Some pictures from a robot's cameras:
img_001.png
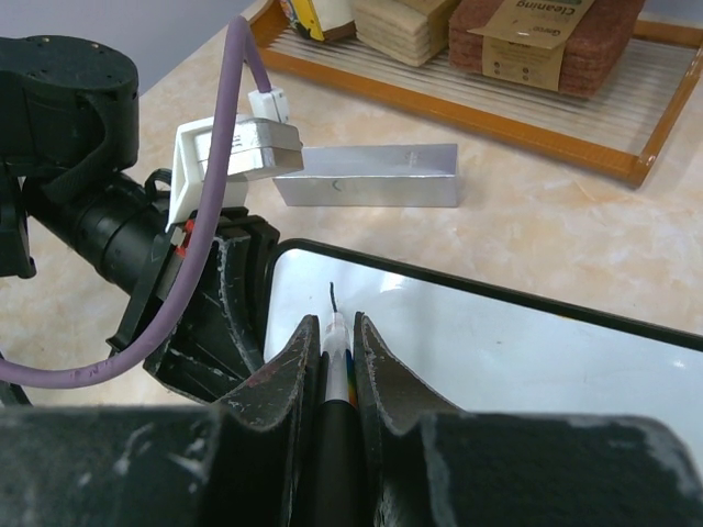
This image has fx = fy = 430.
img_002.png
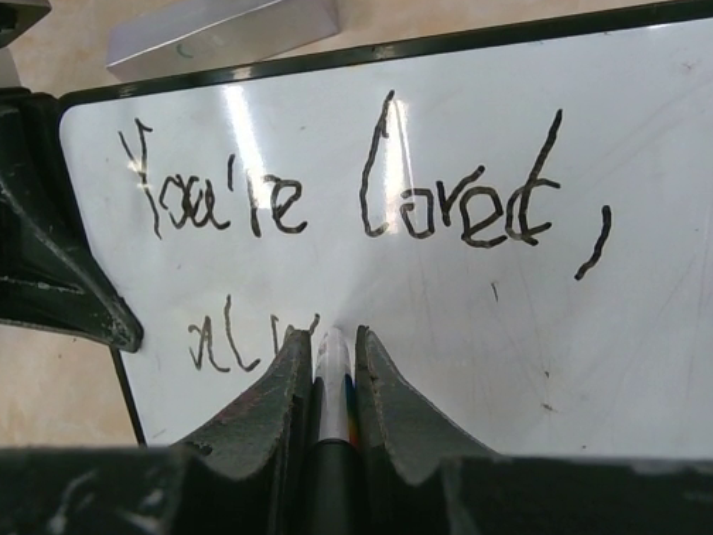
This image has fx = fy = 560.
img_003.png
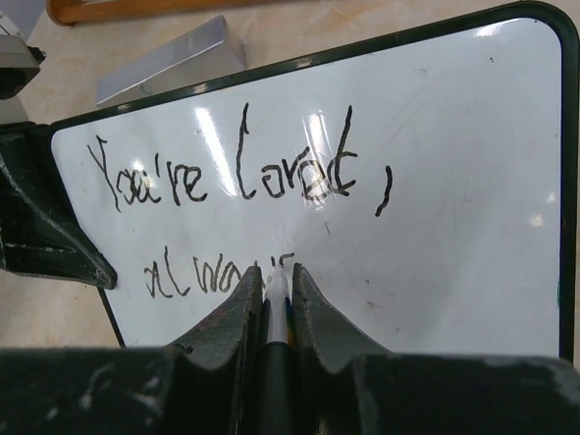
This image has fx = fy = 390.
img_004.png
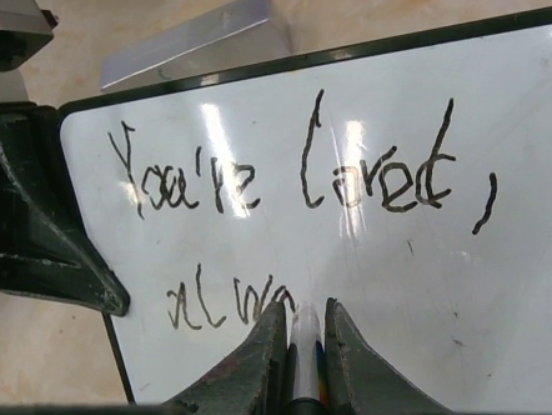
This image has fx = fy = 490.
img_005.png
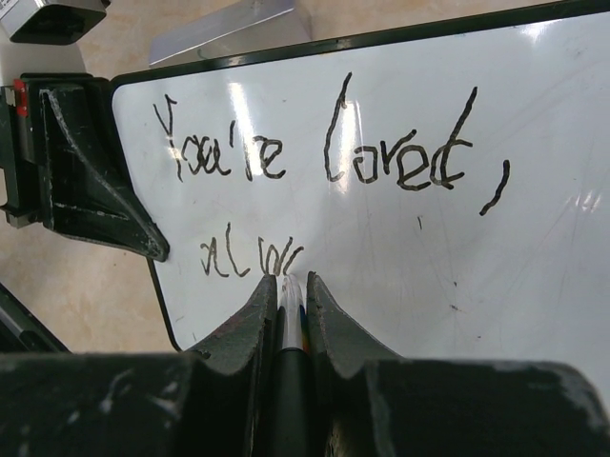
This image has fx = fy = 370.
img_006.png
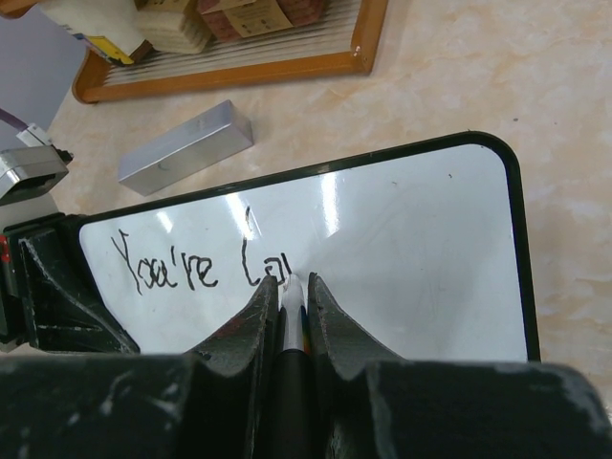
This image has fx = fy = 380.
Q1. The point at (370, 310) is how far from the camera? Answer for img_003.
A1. 8.2 in

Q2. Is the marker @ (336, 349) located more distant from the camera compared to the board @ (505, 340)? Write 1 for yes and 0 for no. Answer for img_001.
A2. 0

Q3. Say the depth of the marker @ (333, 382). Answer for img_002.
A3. 4.7 in

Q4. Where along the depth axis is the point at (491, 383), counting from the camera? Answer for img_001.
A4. 7.6 in

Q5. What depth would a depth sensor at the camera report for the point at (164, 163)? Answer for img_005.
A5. 9.0 in

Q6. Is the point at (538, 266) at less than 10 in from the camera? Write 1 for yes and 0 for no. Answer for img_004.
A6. 1

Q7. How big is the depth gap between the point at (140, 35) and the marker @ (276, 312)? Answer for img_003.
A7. 15.4 in

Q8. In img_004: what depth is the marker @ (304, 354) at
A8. 4.4 in

